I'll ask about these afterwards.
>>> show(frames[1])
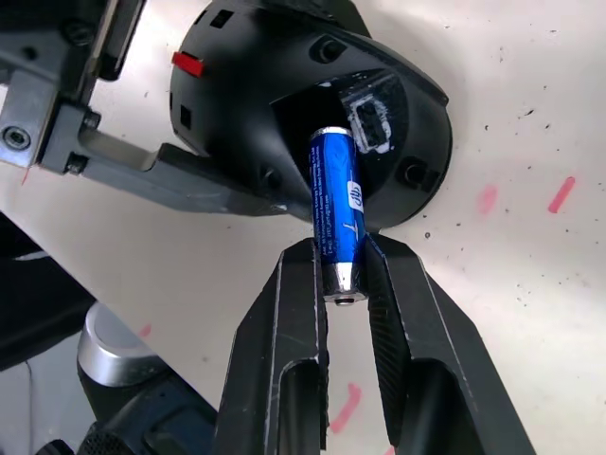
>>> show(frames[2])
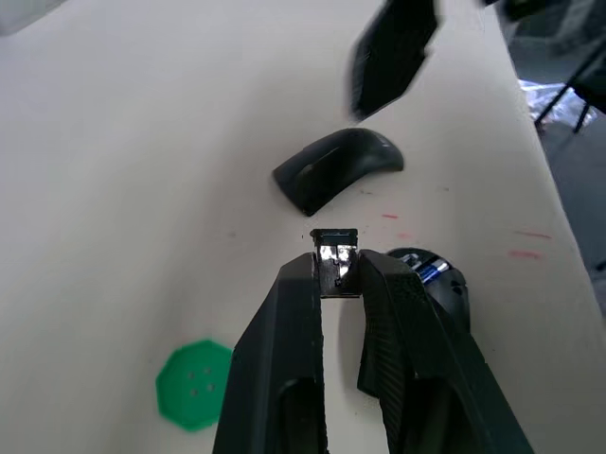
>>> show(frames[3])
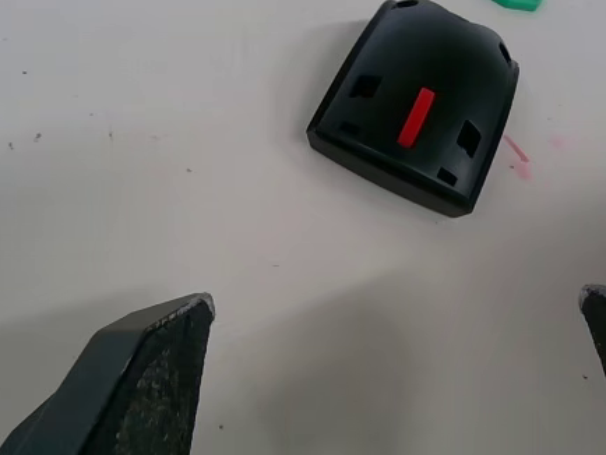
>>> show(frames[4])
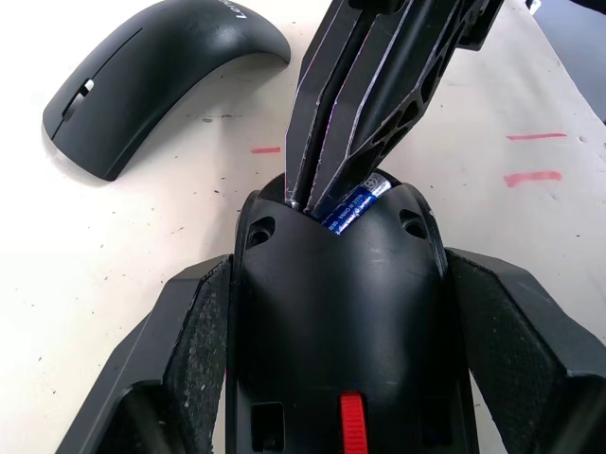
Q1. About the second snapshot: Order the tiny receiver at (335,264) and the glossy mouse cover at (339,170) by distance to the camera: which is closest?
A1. The tiny receiver

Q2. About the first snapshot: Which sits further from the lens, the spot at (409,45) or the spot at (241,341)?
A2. The spot at (409,45)

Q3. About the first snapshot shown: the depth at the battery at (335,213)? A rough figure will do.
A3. 0.10 m

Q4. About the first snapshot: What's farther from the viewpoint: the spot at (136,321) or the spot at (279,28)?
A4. The spot at (136,321)

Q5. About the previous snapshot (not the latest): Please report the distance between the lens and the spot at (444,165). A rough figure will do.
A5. 0.17 m

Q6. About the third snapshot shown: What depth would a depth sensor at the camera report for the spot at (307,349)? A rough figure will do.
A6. 0.14 m

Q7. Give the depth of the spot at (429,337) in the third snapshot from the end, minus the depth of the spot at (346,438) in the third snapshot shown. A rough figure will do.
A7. -0.06 m

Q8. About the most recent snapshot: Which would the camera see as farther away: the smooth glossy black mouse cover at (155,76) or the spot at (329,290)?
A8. The smooth glossy black mouse cover at (155,76)

